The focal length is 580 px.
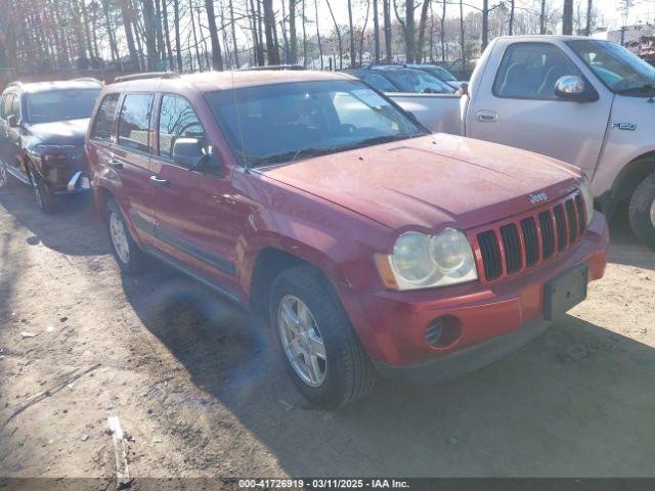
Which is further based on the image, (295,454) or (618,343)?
(618,343)

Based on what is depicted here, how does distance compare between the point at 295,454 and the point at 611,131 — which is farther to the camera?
the point at 611,131

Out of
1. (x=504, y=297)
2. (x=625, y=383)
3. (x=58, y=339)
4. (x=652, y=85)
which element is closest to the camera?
(x=504, y=297)

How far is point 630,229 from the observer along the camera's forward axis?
5.85m

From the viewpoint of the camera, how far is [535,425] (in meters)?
2.95

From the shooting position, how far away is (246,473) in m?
2.82

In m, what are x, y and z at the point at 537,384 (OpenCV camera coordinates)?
(1.20, 0.79, 3.30)

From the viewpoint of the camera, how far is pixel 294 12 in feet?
86.2

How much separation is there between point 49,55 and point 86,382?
37.9 metres

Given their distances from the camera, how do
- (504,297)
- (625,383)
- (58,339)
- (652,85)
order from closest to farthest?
(504,297), (625,383), (58,339), (652,85)

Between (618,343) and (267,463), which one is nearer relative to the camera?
(267,463)

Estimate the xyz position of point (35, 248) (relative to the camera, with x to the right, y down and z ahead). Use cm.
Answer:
(-344, 3, 680)

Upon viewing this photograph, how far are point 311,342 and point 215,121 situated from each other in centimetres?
157

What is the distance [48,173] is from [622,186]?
6.96m

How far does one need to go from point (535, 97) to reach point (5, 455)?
17.0ft

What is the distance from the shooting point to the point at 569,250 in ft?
10.3

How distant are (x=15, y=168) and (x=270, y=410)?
27.3 ft

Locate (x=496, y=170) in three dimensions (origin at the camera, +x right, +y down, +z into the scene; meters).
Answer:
(0.96, -0.43, 3.27)

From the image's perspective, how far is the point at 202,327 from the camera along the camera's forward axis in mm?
4395

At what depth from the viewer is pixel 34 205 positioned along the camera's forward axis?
9133mm

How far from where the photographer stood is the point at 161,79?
453cm

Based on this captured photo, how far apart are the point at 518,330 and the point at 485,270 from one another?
36 centimetres

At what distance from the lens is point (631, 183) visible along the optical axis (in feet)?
17.3
